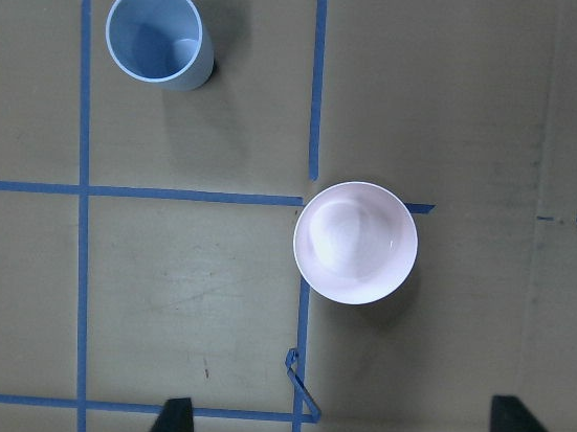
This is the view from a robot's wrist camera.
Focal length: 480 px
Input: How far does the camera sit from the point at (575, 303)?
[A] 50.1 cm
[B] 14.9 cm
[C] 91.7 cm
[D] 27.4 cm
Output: [A] 50.1 cm
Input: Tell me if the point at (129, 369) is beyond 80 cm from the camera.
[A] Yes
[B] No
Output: [B] No
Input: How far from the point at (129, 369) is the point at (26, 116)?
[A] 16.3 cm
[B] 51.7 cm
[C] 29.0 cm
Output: [C] 29.0 cm
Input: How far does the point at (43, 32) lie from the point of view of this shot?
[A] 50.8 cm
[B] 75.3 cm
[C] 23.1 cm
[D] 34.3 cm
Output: [A] 50.8 cm
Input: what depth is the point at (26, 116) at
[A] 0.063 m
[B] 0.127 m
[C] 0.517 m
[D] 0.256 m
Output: [C] 0.517 m
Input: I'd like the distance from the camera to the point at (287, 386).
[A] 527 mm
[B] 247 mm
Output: [A] 527 mm
